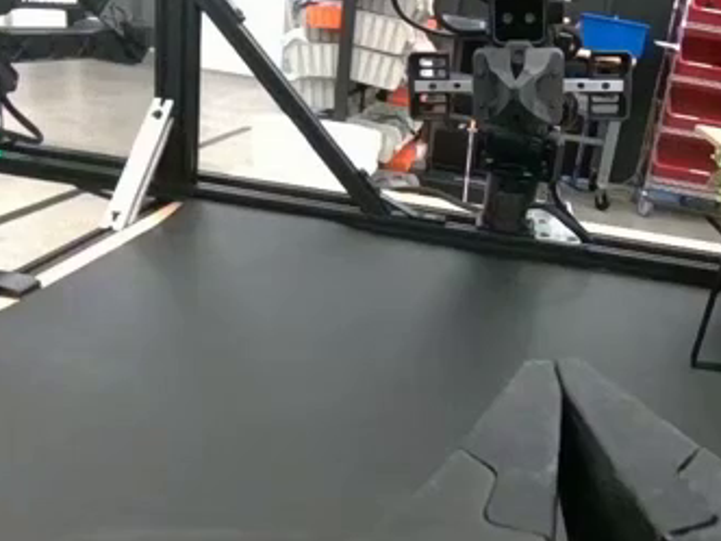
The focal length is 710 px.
| pixel <305, 48> distance from lens | 266.2 centimeters. |
| estimated 3D distance, pixel <500, 194> to pixel <51, 168> | 48.3 centimeters. |
| further back: pixel <667, 253> or pixel <693, 431> | Pixel <667, 253>. |
